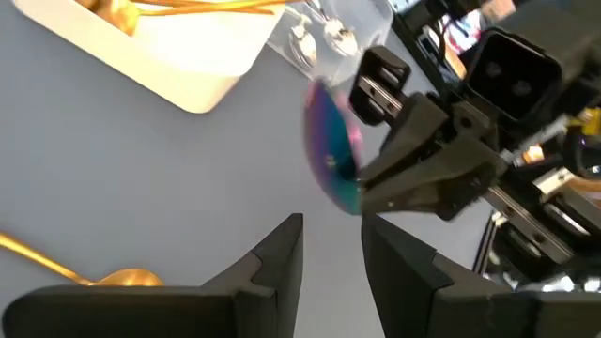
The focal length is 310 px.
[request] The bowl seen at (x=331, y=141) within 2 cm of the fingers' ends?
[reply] nope
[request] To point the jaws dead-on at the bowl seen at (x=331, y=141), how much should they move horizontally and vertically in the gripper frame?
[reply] 0.1 cm right; 2.5 cm up
